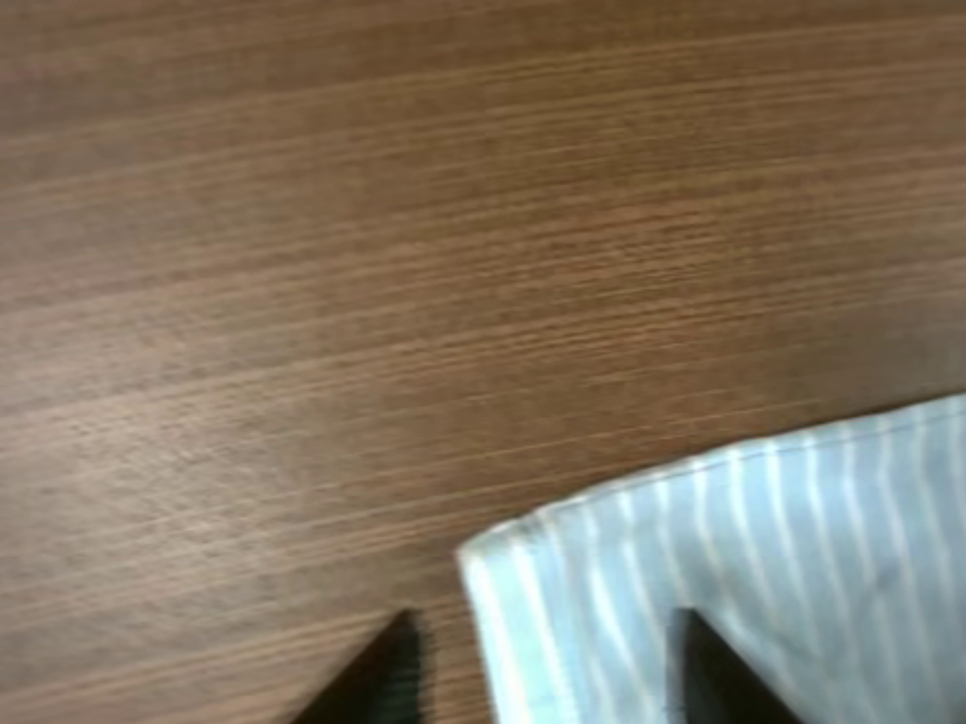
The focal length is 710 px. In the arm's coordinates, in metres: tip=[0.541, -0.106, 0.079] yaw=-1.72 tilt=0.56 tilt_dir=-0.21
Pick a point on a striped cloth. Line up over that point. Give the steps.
Striped cloth: at (962, 557)
Going straight down, the gripper lands at: (540, 559)
Offset right in the picture: about 0.113 m
Offset up in the picture: about 0.000 m
Picture right, in the arm's axes = (cos(yaw), sin(yaw)) = (cos(-1.72), sin(-1.72)) = (-0.149, -0.989)
Picture up, in the arm's axes = (-sin(yaw), cos(yaw)) = (0.989, -0.149)
Move = offset right * picture right + offset up * picture up = 0.113 * (-0.149, -0.989) + 0.000 * (0.989, -0.149) = (-0.017, -0.112) m
Target = tip + move = (0.541, -0.106) + (-0.017, -0.112) = (0.524, -0.218) m
Length of the move = sqrt((-0.017)^2 + (-0.112)^2) = 0.113 m
Lined up before moving (within 0.02 m)? 0.113 >= 0.02, so no
